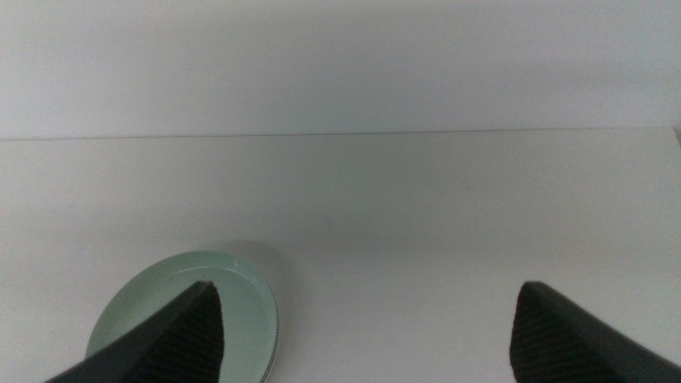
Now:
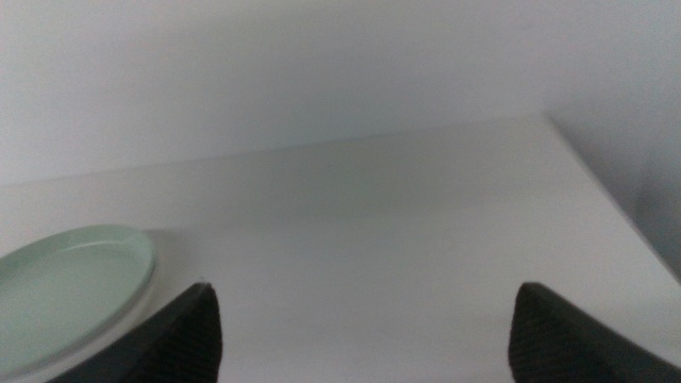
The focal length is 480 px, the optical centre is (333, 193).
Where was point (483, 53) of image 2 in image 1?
[629, 68]
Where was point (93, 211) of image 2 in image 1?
[194, 203]
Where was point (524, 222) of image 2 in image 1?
[637, 315]
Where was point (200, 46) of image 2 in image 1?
[301, 39]
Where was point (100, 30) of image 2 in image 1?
[190, 16]
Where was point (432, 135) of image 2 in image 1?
[545, 144]
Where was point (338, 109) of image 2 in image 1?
[445, 106]
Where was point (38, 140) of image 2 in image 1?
[126, 108]
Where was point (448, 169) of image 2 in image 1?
[561, 210]
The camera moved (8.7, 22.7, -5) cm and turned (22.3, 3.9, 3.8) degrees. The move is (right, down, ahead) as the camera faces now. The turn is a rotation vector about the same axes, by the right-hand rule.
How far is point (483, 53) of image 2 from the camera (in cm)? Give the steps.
In image 1: (629, 68)
Lens distortion: small
With the camera's turn undone = (629, 68) rotated by (-22.3, -3.9, -3.8) degrees = (575, 242)
Parallax in y = 242 - 53 = 189 px
Pixels from centre = 242 - 193 = 49 px
Depth = (focal length × move down - pixels from centre × move ahead) / parallax = (480 × 22.7 - 49 × (-5)) / 189 = (10896 - (-245)) / 189 = 11141 / 189 = 58.9 cm
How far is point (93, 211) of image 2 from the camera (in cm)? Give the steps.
In image 1: (194, 203)
Lens distortion: small
With the camera's turn undone = (194, 203) rotated by (-22.3, -3.9, -3.8) degrees = (150, 416)
Parallax in y = 416 - 211 = 205 px
Pixels from centre = 416 - 193 = 223 px
Depth = (focal length × move down - pixels from centre × move ahead) / parallax = (480 × 22.7 - 223 × (-5)) / 205 = (10896 - (-1115)) / 205 = 12011 / 205 = 58.6 cm
